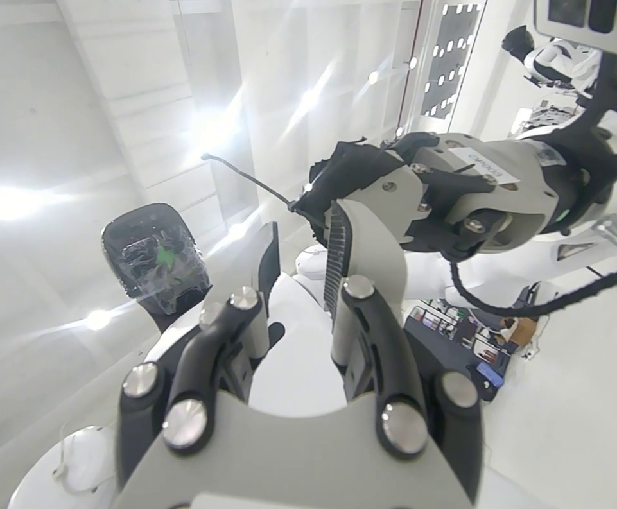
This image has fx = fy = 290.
- I'd like the distance from the camera to the point at (499, 357). I need it in meters. Return JSON.
- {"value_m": 4.57}
- Depth to the point at (96, 201), please. I need it in meters. Return JSON.
- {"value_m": 4.26}
- As seen in the photo, which lies farther from the camera: the point at (402, 411) or the point at (374, 88)? Return JSON.
- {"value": "point at (374, 88)"}
- what is distance of the point at (504, 111) to the camera
I need it in meters. Return JSON.
- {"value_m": 6.60}
- I'm wondering how far the point at (117, 38) is from the point at (156, 8). I need it in meters. Return JSON.
- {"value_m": 0.75}
- What depth would a depth sensor at the camera report for the point at (156, 8)? I need it in meters. Return JSON.
- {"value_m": 3.71}
